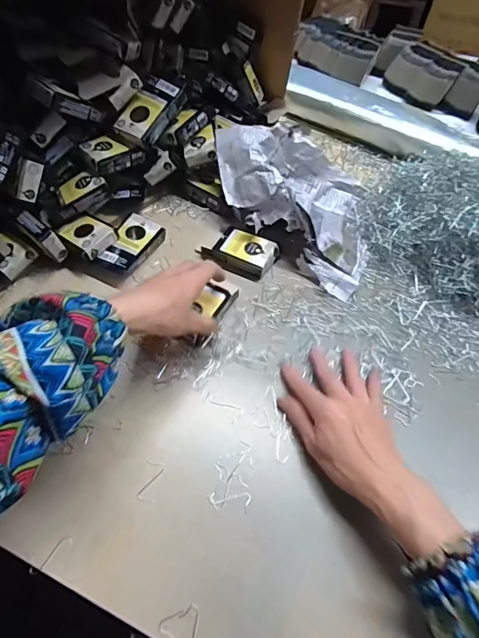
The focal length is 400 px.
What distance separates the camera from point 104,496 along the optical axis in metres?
0.35

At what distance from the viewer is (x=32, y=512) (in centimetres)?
33.6

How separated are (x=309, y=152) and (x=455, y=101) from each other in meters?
0.42

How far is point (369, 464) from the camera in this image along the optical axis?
33.0cm

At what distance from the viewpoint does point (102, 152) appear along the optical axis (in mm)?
489

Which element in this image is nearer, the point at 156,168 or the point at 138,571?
the point at 138,571

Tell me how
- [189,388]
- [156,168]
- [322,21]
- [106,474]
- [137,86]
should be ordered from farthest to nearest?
1. [322,21]
2. [156,168]
3. [137,86]
4. [189,388]
5. [106,474]

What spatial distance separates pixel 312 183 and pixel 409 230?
5.82 inches

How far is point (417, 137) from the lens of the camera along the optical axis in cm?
65.1

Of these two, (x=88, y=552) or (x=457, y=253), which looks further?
(x=457, y=253)

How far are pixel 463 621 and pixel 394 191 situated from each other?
458mm

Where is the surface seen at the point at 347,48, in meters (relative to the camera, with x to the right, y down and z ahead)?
(0.206, -0.523, 0.778)

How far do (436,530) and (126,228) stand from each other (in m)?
0.46

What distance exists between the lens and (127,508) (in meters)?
0.35

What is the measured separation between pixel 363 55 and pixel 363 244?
462 millimetres

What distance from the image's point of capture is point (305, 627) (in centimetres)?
31.1

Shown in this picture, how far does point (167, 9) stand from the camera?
56.6 cm

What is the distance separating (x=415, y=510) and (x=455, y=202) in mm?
371

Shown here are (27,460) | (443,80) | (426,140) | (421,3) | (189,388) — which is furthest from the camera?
(421,3)

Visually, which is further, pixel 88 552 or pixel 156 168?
pixel 156 168

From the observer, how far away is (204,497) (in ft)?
1.17

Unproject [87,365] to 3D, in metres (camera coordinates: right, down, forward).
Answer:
(-0.105, 0.032, 0.267)

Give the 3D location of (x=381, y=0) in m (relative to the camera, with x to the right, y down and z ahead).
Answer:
(0.667, -1.512, 1.917)
